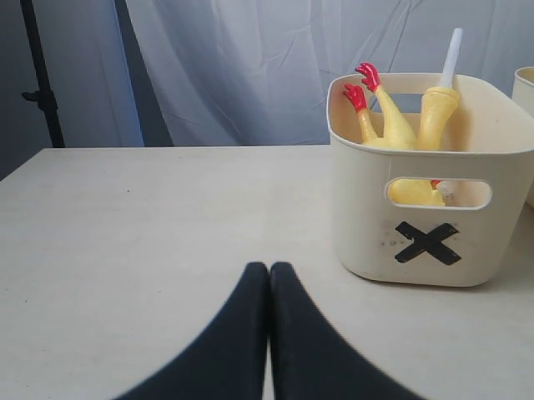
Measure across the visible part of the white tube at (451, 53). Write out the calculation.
Physical size ≈ 7.8 cm
Edge pixels: (444, 86), (457, 28)
Size in the image = √((457 − 444)² + (86 − 28)²) = 59 px
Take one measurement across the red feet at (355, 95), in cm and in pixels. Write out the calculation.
Physical size ≈ 3.9 cm
Edge pixels: (347, 84), (365, 108)
Size in the image = √((365 − 347)² + (108 − 84)²) = 30 px
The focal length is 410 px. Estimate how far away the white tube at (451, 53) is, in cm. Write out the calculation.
Depth = focal length × physical size / size in the image = 410 × 7.8 / 59 = 54.2 cm
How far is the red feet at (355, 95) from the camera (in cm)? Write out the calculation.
Depth = focal length × physical size / size in the image = 410 × 3.9 / 30 = 53.3 cm
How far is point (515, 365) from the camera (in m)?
0.319
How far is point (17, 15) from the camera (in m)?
0.786
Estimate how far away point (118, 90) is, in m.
0.985
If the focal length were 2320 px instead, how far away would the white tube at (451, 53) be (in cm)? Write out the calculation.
Depth = focal length × physical size / size in the image = 2320 × 7.8 / 59 = 306.7 cm
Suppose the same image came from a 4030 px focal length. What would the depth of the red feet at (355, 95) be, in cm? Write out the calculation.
Depth = focal length × physical size / size in the image = 4030 × 3.9 / 30 = 523.9 cm
